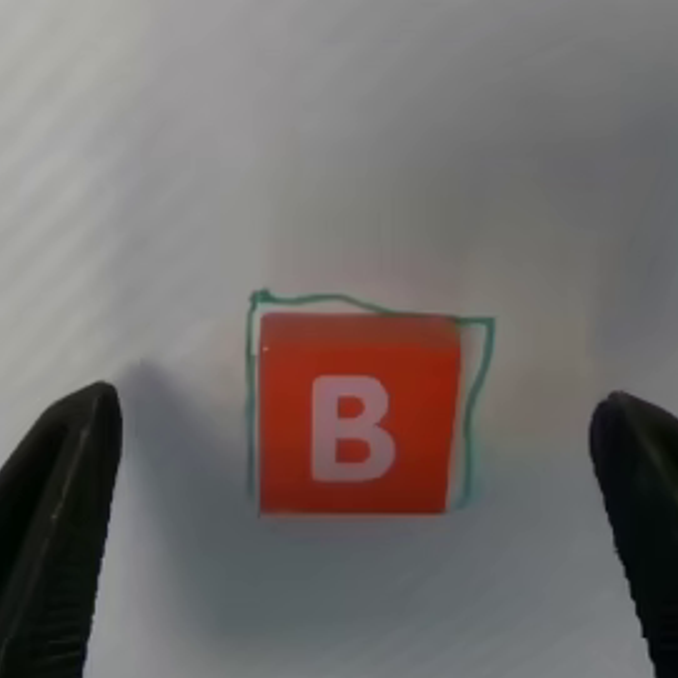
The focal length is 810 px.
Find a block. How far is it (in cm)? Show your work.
Position in the image: (359, 371)
Opposite edges: (258, 412), (456, 412)
Size in the image = 456 − 258 = 198 px
Real size ≈ 3.0 cm
Distance = focal length × real size ÷ size in the image = 810 × 3.0 ÷ 198 = 12.3 cm
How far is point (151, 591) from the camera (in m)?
0.155
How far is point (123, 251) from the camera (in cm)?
12.8
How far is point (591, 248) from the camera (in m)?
0.127
